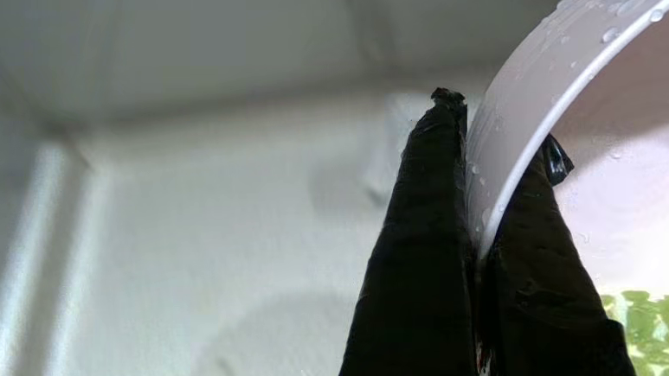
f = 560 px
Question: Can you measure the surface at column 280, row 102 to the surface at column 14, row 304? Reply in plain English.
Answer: Close to 25.6 centimeters.

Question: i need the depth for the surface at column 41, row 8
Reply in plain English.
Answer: 40.3 centimeters, roughly.

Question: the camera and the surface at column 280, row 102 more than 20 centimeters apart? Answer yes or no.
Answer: yes

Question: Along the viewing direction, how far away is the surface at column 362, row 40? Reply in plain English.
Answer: 45.2 centimeters or so.

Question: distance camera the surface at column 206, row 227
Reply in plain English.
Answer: Close to 52.9 centimeters.

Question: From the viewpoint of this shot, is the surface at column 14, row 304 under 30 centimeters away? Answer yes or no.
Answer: no

